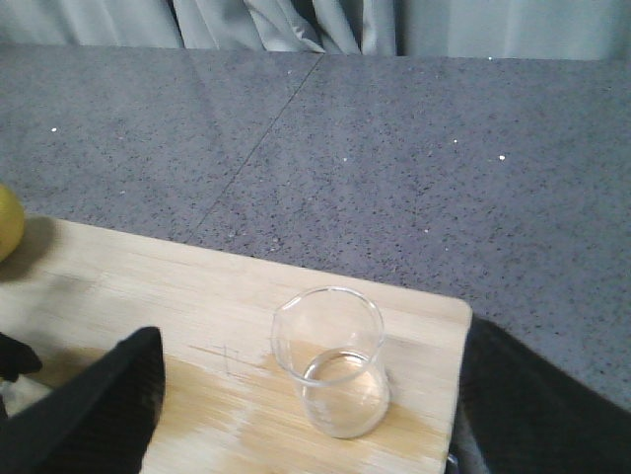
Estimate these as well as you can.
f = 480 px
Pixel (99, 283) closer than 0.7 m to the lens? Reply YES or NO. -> YES
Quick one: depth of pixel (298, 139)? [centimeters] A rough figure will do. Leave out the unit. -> 46
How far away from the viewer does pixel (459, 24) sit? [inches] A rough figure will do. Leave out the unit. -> 20
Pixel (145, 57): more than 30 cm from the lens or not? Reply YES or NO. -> YES
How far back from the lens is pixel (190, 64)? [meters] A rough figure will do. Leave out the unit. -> 0.61
